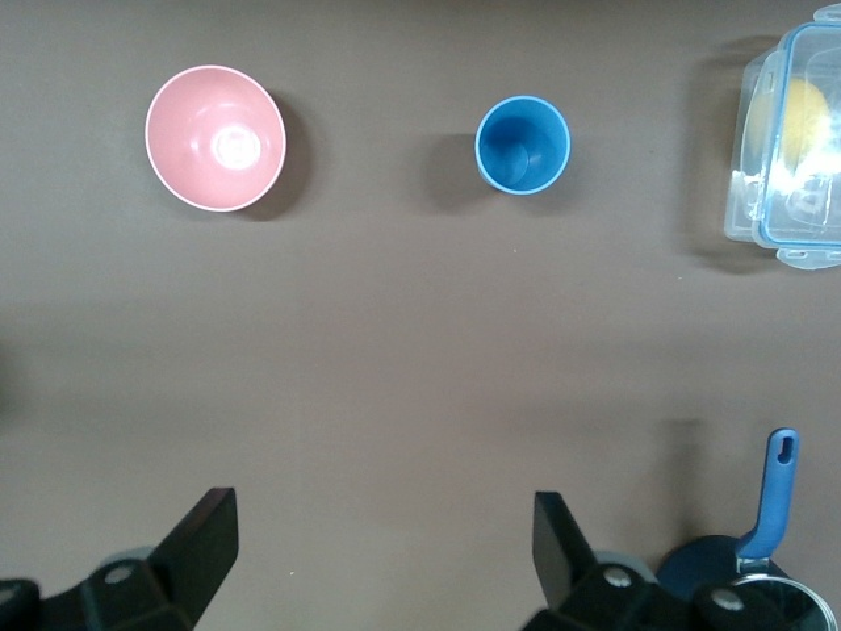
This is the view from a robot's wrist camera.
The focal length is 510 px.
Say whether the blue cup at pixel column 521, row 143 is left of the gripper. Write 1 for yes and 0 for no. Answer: 0
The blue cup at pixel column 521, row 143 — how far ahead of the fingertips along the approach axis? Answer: Approx. 38.4 centimetres.
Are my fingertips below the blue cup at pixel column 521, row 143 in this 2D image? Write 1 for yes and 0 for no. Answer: 1.
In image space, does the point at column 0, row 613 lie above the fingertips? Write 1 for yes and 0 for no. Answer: 0.
